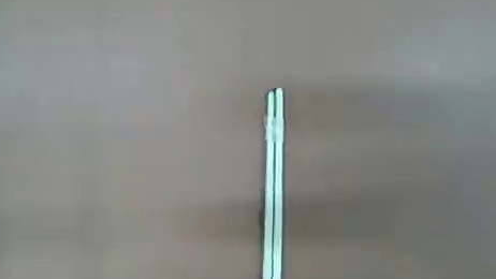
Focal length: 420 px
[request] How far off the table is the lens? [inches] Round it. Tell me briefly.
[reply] The camera is at 13 in.
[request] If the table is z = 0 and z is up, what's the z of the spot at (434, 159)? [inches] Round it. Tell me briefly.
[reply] It's 0 in up.
